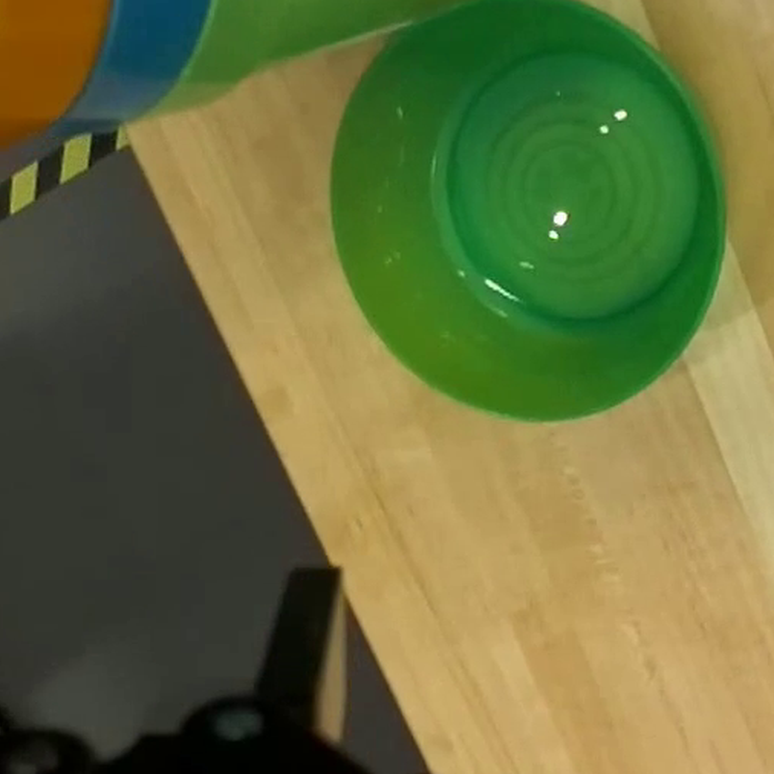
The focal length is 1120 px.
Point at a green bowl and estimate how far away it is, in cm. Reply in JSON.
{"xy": [528, 170], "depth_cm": 35.8}
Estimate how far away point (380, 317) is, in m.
0.354
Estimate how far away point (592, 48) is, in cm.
33.0
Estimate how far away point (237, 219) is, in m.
0.419
